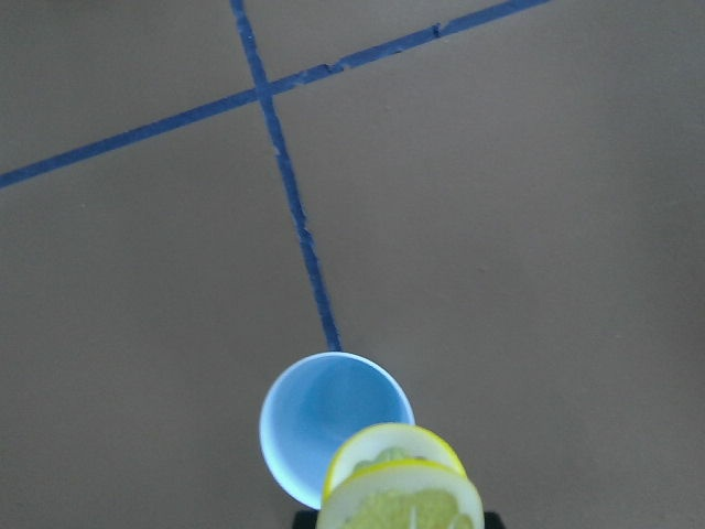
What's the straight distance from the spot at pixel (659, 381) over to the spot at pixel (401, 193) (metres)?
0.200m

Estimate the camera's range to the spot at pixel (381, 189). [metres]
0.345m

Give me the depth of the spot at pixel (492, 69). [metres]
0.344m

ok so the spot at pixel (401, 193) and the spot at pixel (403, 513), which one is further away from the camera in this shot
the spot at pixel (401, 193)

